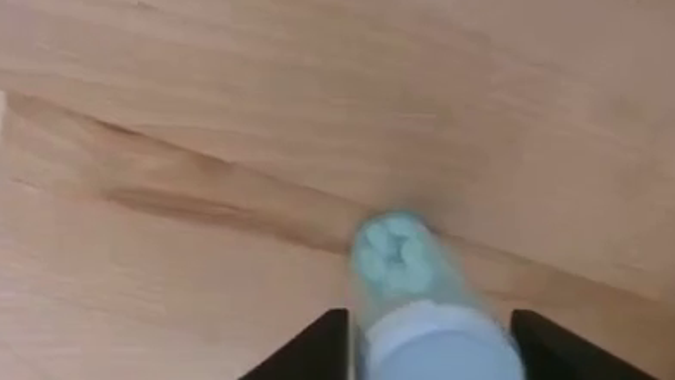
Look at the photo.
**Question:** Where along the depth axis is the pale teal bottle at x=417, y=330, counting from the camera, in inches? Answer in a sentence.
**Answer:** The camera is 3.3 in from the pale teal bottle at x=417, y=330.

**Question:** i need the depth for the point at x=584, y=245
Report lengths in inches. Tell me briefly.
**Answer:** 5.7 in or so.

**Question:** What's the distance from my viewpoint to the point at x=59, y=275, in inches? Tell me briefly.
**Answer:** Roughly 5.6 in from the viewpoint.

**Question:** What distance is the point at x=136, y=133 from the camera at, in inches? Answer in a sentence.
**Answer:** Its depth is about 5.2 in.

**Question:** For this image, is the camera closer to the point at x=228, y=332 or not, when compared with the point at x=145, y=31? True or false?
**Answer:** false

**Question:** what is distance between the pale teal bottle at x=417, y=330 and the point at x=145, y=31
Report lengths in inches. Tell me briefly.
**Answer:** About 3.5 in.

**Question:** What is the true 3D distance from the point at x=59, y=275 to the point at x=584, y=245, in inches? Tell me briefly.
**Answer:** Close to 5.3 in.

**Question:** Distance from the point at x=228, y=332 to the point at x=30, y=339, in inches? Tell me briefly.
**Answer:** Straight line: 1.9 in.

